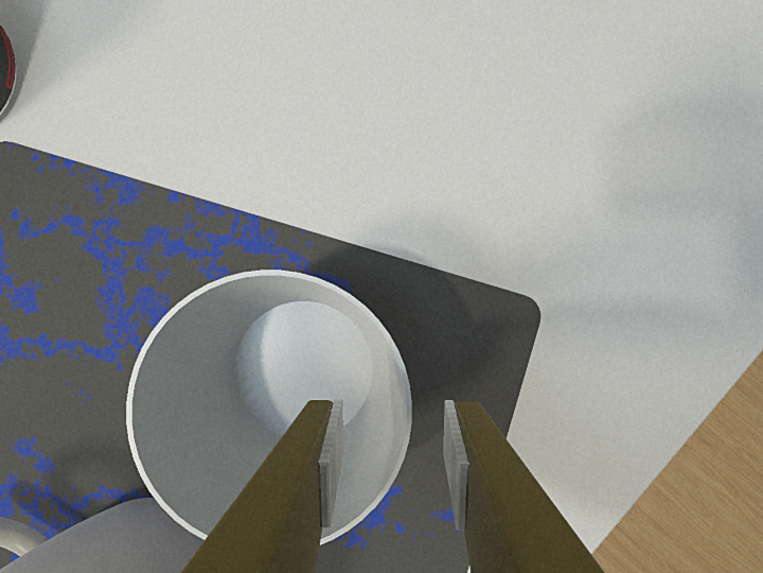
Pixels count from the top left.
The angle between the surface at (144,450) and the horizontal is 88°.
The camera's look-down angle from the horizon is 88°.
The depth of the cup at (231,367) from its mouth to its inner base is 8.1cm.
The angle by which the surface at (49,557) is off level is 87°.
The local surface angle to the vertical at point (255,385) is 90°.
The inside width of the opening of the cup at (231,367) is 8.2cm.
